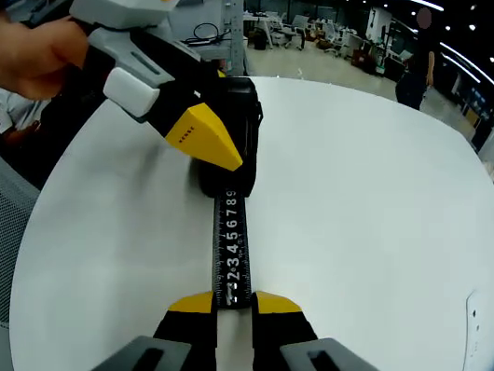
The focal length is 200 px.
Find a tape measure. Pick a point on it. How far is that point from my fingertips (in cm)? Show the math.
Where the fingertips would meet: pixel (244, 289), depth ≈ 12.5 cm
Tape measure: pixel (231, 276), depth ≈ 11.5 cm
Forward = object depth - fingertip depth = 11.5 - 12.5 = -1.0 cm
Right of the fingertips ≈ -0.8 cm
Down from the fingertips ≈ -1.4 cm
Total distance = sqrt(forward^2 + right^2 + down^2) = sqrt((-1.0)^2 + (-0.8)^2 + (-1.4)^2) = 1.9 cm
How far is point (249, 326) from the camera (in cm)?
11.3
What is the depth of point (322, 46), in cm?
333.4
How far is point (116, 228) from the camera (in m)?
0.153
